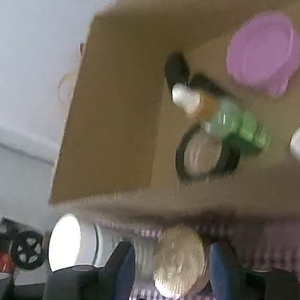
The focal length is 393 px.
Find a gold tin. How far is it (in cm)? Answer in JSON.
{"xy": [179, 268], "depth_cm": 28.1}
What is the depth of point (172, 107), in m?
0.415
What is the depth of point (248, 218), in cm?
26.1
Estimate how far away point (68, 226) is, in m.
0.291
